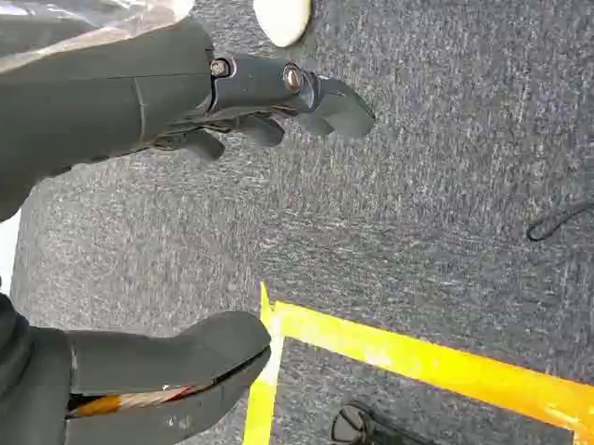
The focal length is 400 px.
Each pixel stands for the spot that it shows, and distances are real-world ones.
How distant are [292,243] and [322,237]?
0.060m

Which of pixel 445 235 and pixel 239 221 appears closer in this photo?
pixel 445 235

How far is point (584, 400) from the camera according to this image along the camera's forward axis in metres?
0.486

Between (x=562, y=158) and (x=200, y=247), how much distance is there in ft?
2.086

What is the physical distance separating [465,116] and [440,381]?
372 mm

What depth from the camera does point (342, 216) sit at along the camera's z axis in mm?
659

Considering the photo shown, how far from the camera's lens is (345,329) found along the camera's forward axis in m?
0.645

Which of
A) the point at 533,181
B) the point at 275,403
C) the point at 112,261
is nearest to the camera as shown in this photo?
the point at 533,181

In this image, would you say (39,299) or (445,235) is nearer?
(445,235)

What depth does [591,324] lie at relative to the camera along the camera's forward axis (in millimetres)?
486

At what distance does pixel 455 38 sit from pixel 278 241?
415 millimetres

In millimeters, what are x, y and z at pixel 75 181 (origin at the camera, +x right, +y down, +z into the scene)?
(-647, -121, 1128)

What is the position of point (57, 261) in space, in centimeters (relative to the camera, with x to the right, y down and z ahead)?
(-72.9, 12.0, 116.4)

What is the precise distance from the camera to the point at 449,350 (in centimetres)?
56.5

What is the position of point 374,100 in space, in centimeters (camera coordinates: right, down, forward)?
(12.0, -19.1, 63.6)

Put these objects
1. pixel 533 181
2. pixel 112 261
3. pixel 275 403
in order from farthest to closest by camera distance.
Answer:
pixel 112 261 → pixel 275 403 → pixel 533 181

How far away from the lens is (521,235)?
52.7cm

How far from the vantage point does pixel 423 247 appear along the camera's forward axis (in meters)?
0.588

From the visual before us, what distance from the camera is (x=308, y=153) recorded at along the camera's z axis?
69.7cm

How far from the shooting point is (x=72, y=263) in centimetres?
111.7

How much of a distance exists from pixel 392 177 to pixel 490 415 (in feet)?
1.154

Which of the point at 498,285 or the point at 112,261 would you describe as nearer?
the point at 498,285

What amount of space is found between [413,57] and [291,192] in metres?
0.285
